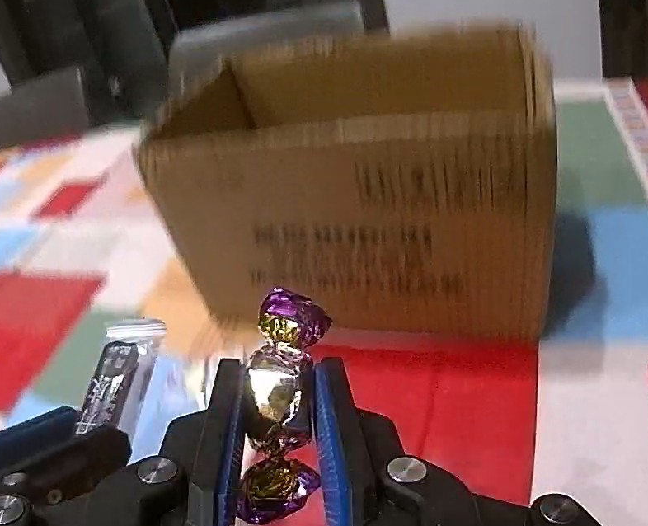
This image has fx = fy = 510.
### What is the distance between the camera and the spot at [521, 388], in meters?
0.28 m

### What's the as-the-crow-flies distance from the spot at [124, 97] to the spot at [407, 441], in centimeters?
193 cm

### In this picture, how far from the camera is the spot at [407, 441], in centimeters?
27 cm

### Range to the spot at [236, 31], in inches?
29 in

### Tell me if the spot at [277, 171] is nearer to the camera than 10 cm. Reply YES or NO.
NO

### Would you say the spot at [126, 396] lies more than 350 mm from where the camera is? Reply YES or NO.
NO

